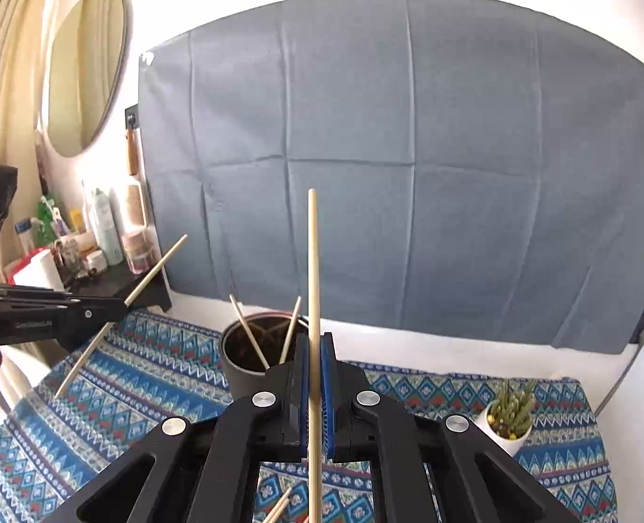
The distance between the lens and the spot at pixel (x=379, y=408) is 74 millimeters.
The scene depth at the spot at pixel (x=449, y=363) is 494 millimeters.
The spot at pixel (x=297, y=469) is at a depth of 290 millimeters.
